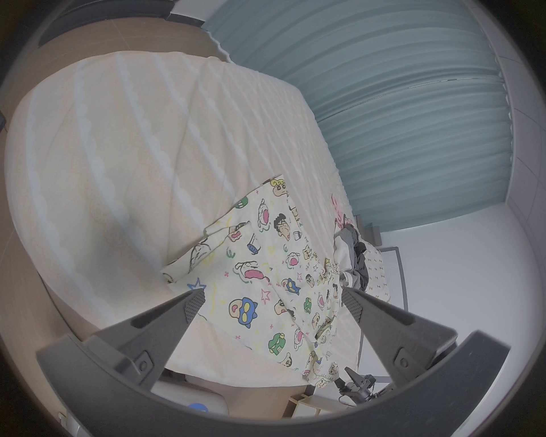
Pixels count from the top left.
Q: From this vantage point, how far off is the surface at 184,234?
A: around 0.165 m
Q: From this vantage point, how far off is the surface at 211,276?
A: around 0.163 m
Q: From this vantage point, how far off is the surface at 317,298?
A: around 0.411 m
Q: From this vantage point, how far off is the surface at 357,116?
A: around 1.063 m
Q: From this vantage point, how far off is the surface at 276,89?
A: around 0.549 m
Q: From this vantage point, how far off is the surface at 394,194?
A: around 1.390 m
